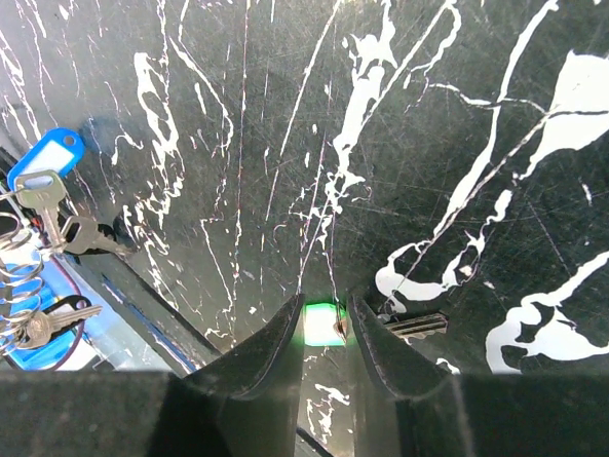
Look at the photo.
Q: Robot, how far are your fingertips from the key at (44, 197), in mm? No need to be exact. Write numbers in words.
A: two hundred eight millimetres
